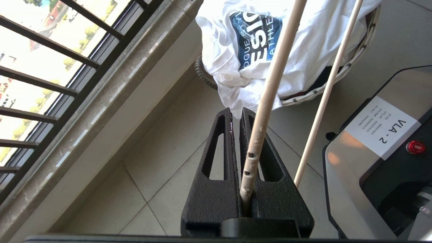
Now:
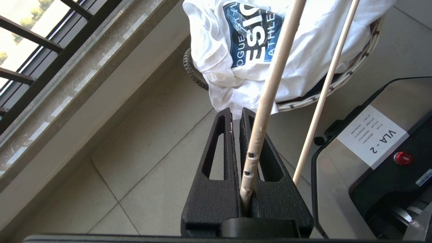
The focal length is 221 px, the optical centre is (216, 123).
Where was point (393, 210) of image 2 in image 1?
[412, 204]
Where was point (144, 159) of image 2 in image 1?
[170, 163]
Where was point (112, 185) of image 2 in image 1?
[142, 187]
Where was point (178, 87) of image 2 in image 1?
[199, 95]
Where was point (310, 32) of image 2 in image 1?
[304, 30]
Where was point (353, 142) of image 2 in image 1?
[362, 133]
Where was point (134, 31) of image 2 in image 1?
[157, 46]
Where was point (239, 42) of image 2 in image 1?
[245, 46]
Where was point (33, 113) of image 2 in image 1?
[77, 121]
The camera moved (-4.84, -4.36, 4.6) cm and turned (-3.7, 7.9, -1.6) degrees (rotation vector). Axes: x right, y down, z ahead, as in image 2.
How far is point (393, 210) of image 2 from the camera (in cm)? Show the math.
In image 1: (412, 204)
Lens distortion: small
With the camera's turn undone = (412, 204) rotated by (3.7, -7.9, 1.6) degrees = (358, 185)
Disparity in x = 358 − 393 = -35 px
Pixels from centre = 358 − 216 = 142 px
Depth = (focal length × move right − pixels from centre × move ahead) ÷ disparity = (221 × (-4.84) − 142 × 4.6) ÷ (-35) = (-1069.64 − 653.2) ÷ (-35) = -1722.84 ÷ (-35) = 49.2 cm
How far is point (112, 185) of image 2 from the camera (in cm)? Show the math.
In image 1: (142, 187)
Lens distortion: small
With the camera's turn undone = (142, 187) rotated by (3.7, -7.9, 1.6) degrees = (106, 172)
Disparity in y = 172 − 185 = -13 px
Pixels from centre = 172 − 123 = 49 px
Depth = (focal length × move down − pixels from centre × move ahead) ÷ disparity = (221 × (-4.36) − 49 × 4.6) ÷ (-13) = (-963.56 − 225.4) ÷ (-13) = -1188.96 ÷ (-13) = 91.5 cm
